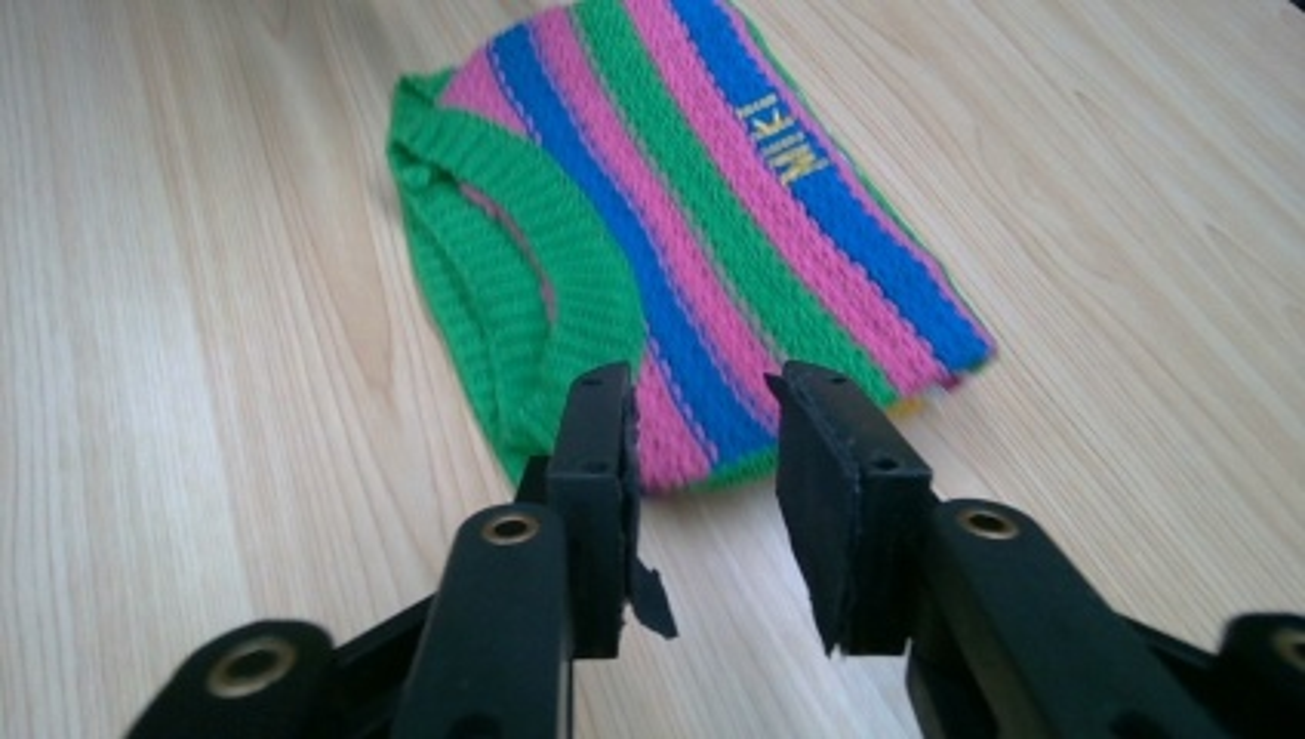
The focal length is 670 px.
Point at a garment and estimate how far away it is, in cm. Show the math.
Location: (654, 229)
Edge pixels: (445, 337), (845, 154)
Apparent size = √((845 − 445)² + (337 − 154)²) = 440 px
Physical size ≈ 12.3 cm
Distance from the camera = focal length × physical size / apparent size = 670 × 12.3 / 440 = 18.7 cm
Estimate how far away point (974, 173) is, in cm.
24.6
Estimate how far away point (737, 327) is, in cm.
17.1
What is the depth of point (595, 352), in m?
0.16
